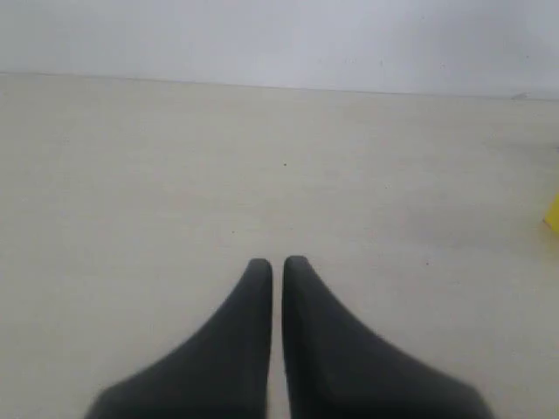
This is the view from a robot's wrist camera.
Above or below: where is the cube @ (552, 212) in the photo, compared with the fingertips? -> above
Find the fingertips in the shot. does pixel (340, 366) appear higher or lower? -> lower
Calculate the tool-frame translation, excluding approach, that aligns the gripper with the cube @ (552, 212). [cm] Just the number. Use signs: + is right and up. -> 26.5, -9.7
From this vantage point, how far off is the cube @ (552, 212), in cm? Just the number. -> 42.2
